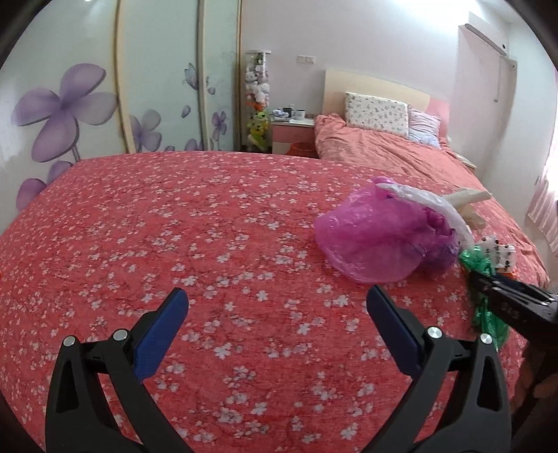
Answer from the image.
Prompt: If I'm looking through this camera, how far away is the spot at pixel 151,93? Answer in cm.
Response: Around 79.5 cm.

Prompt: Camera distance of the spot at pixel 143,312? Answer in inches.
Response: Depth: 5.8 in.

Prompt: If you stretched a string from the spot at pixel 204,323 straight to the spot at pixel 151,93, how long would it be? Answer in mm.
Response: approx 1153 mm

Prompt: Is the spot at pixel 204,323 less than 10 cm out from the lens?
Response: No

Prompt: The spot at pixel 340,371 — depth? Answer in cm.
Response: 12.3 cm.

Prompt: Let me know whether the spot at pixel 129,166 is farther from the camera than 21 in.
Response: No

